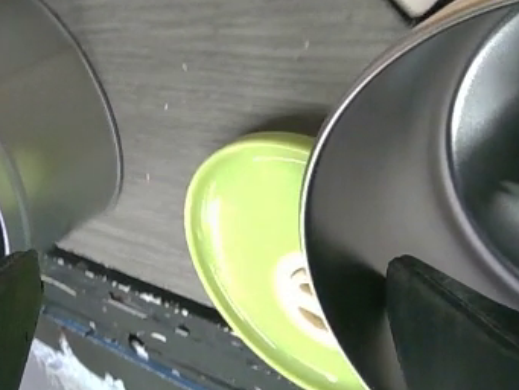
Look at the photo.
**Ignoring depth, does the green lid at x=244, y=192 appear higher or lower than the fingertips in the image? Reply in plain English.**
The green lid at x=244, y=192 is higher in the image.

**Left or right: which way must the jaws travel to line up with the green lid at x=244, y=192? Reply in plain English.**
Going by the photo, right.

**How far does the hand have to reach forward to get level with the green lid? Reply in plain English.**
About 57 mm.

